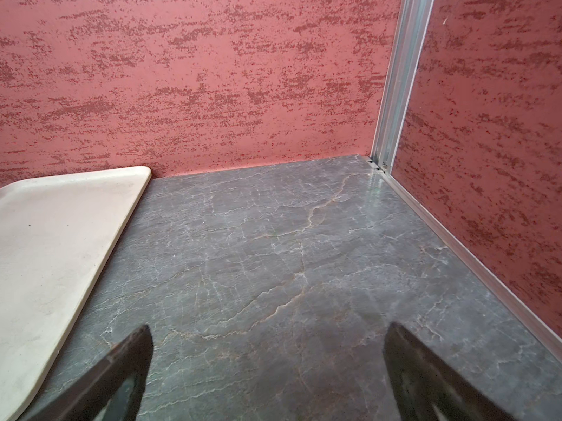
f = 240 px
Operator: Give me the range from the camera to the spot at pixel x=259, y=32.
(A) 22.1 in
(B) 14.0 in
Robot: B
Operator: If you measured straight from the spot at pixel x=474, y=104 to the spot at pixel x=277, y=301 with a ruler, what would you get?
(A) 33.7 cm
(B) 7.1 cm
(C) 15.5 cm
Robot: A
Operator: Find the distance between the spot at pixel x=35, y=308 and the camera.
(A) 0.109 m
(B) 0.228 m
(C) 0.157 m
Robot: B
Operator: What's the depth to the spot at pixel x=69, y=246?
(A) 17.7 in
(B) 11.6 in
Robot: B
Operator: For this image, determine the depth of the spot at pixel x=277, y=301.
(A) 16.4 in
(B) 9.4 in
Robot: B
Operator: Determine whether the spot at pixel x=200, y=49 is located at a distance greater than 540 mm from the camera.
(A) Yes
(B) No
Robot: B
